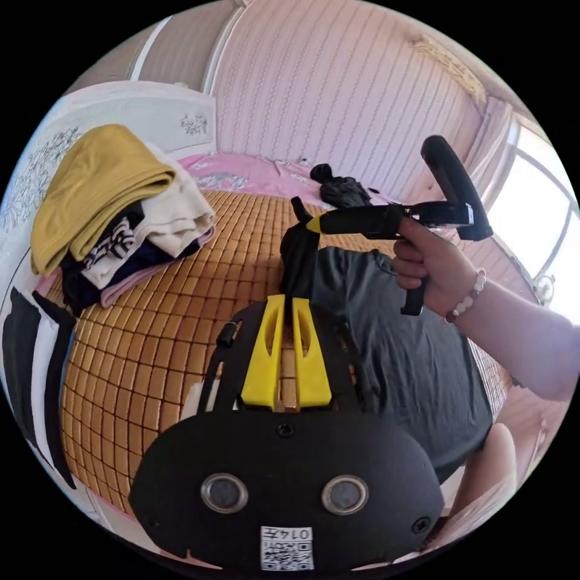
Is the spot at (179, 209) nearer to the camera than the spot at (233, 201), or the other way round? The spot at (179, 209).
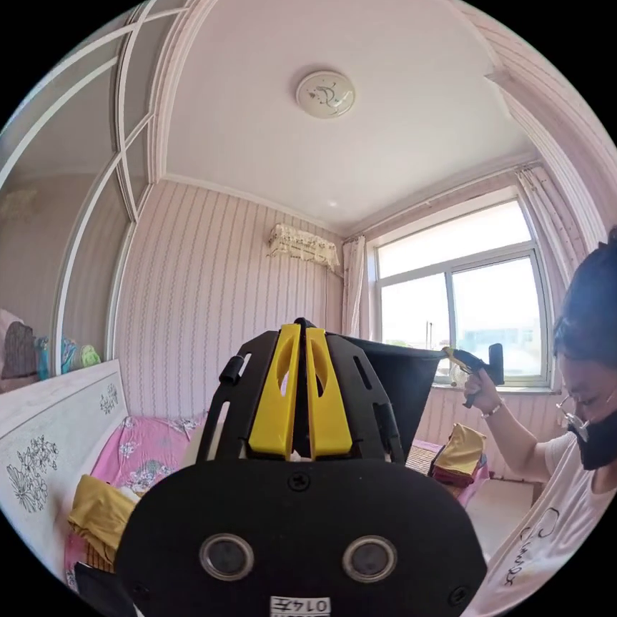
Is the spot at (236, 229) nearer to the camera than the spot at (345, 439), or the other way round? The spot at (345, 439).
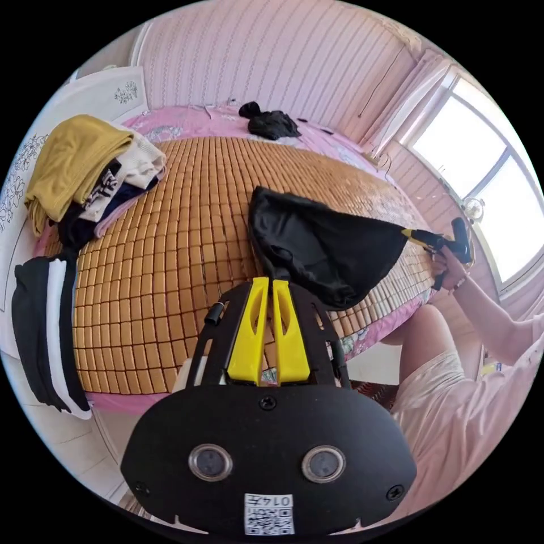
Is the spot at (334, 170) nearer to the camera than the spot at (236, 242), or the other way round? The spot at (236, 242).
